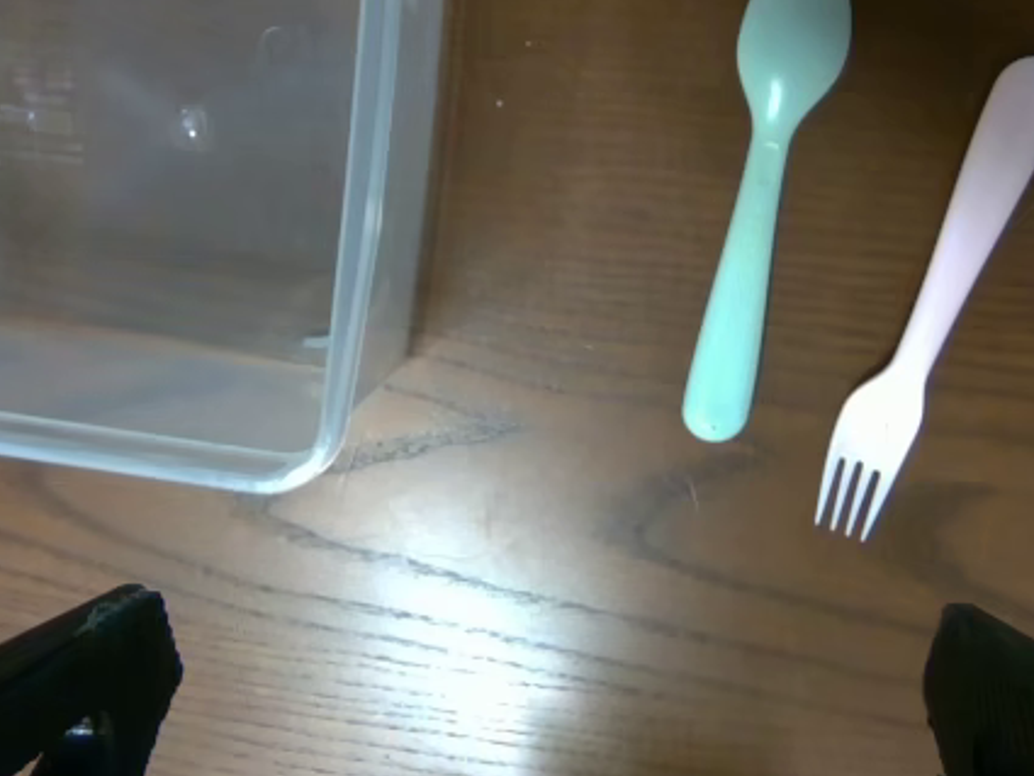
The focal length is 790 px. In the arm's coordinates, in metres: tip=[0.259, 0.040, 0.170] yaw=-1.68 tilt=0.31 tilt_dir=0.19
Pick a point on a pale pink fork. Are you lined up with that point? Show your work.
Pale pink fork: pixel (877, 422)
Going straight down, the gripper lands at: (590, 402)
Offset right in the picture ≈ 0.096 m
Offset up in the picture ≈ -0.004 m
Picture right, in the arm's axes = (cos(yaw), sin(yaw)) = (cos(-1.68), sin(-1.68)) = (-0.109, -0.994)
Picture up, in the arm's axes = (-sin(yaw), cos(yaw)) = (0.994, -0.109)
Move = offset right * picture right + offset up * picture up = 0.096 * (-0.109, -0.994) + (-0.004) * (0.994, -0.109) = (-0.014, -0.095) m
Target = tip + move = (0.259, 0.040) + (-0.014, -0.095) = (0.245, -0.055) m
Distance to move = sqrt((-0.014)^2 + (-0.095)^2) = 0.096 m
Lined up (within 0.02 m)? 0.096 >= 0.02, so no
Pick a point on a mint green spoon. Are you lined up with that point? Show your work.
Mint green spoon: pixel (796, 32)
Going straight down, the gripper lands at: (590, 402)
Offset right in the picture ≈ 0.062 m
Offset up in the picture ≈ 0.119 m
Picture right, in the arm's axes = (cos(yaw), sin(yaw)) = (cos(-1.68), sin(-1.68)) = (-0.109, -0.994)
Picture up, in the arm's axes = (-sin(yaw), cos(yaw)) = (0.994, -0.109)
Move = offset right * picture right + offset up * picture up = 0.062 * (-0.109, -0.994) + 0.119 * (0.994, -0.109) = (0.112, -0.075) m
Target = tip + move = (0.259, 0.040) + (0.112, -0.075) = (0.371, -0.035) m
Distance to move = sqrt(0.112^2 + (-0.075)^2) = 0.135 m
Lined up (within 0.02 m)? 0.135 >= 0.02, so no
